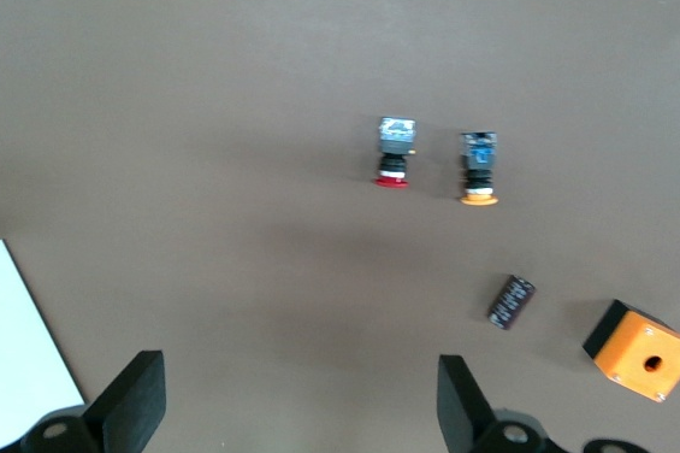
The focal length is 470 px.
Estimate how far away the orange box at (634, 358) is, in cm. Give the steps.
Physical size: about 8.5 cm
Edges: (617, 383), (661, 322)
Size in pixels = sqrt((661 - 617)^2 + (383 - 322)^2) = 75 px
Distance from the camera = focal length * physical size / size in pixels = 470 * 8.5 / 75 = 53.3 cm
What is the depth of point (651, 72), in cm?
50.5
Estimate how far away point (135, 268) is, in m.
0.59
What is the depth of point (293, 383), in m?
0.62
